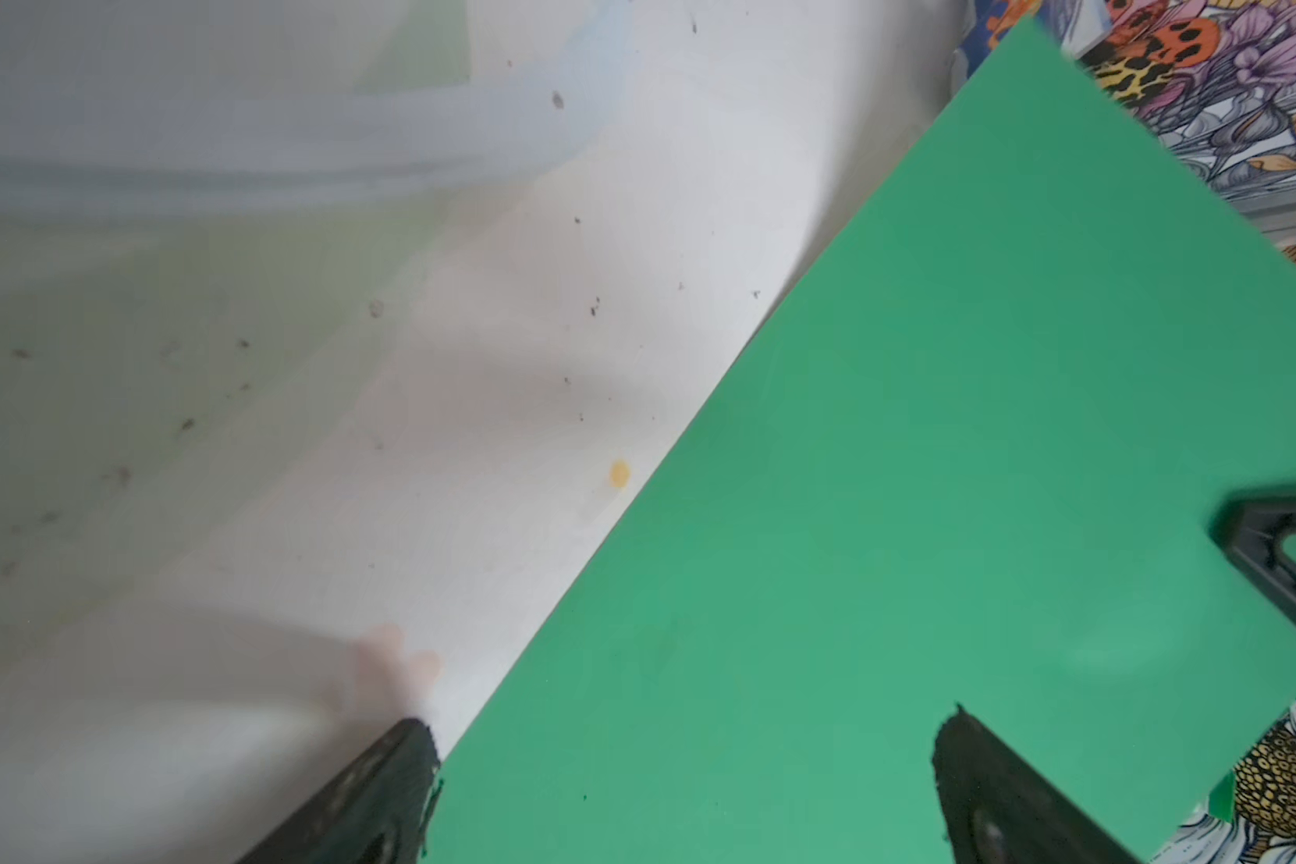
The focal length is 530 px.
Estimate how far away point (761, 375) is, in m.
0.151
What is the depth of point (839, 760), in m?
0.150
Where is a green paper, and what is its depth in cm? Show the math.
Position in the image: (932, 486)
Edge pixels: (676, 444), (1155, 853)
Span in pixels = sqrt((1155 - 676)^2 + (853 - 444)^2) = 630 px
Real span ≈ 19.7 cm
Distance = focal length * real span / span in pixels = 530 * 19.7 / 630 = 16.6 cm
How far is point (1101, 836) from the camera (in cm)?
7.0
